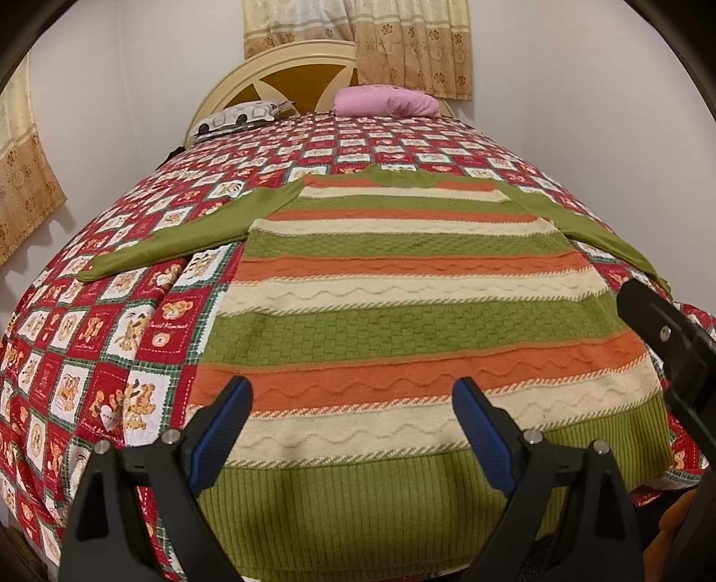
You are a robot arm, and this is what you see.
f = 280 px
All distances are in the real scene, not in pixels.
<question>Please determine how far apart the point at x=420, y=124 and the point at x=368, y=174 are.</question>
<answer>0.785m</answer>
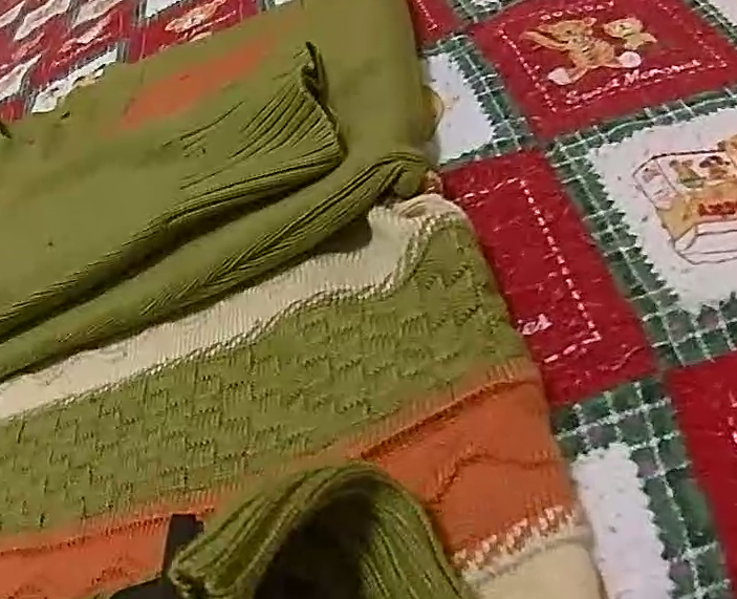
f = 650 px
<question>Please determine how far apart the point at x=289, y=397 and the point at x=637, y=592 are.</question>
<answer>0.093m</answer>
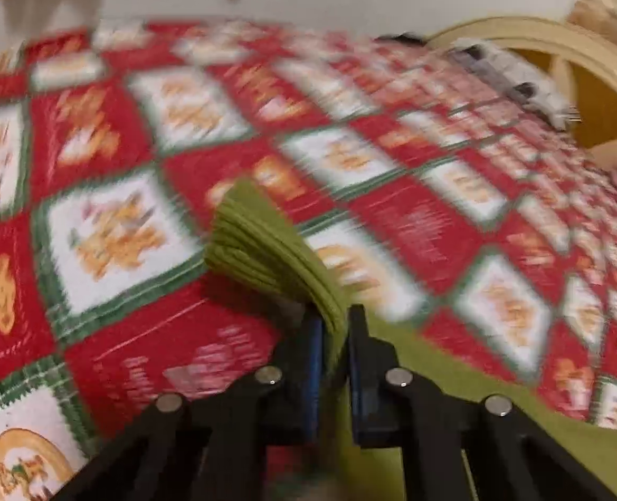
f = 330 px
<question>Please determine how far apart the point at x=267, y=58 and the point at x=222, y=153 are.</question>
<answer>0.254m</answer>
